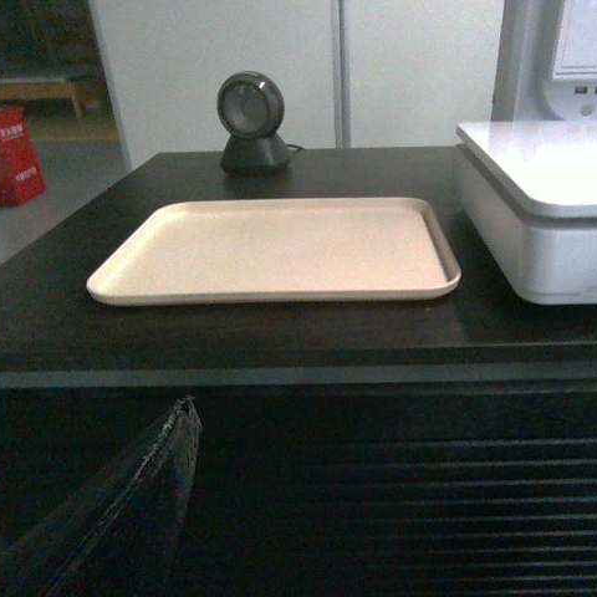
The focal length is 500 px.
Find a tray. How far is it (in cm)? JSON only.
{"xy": [273, 250], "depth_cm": 48.3}
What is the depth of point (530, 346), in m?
0.336
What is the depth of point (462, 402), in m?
0.353
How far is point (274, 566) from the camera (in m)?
0.426
